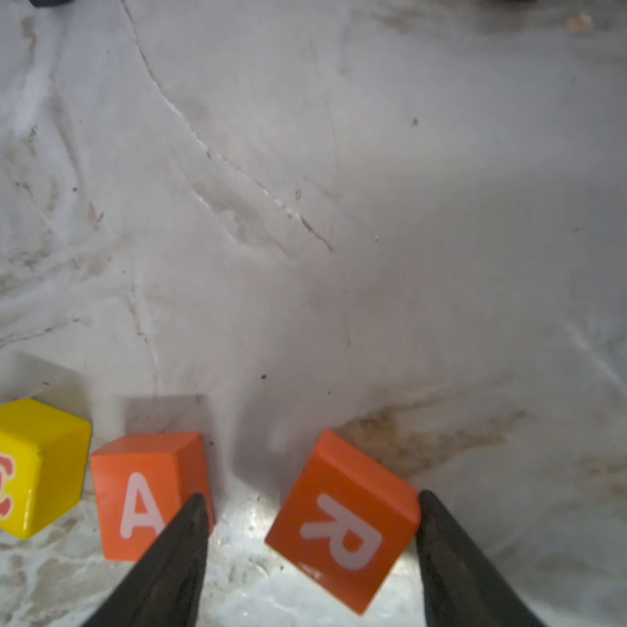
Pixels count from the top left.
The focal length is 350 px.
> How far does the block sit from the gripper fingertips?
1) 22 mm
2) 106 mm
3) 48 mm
3) 48 mm
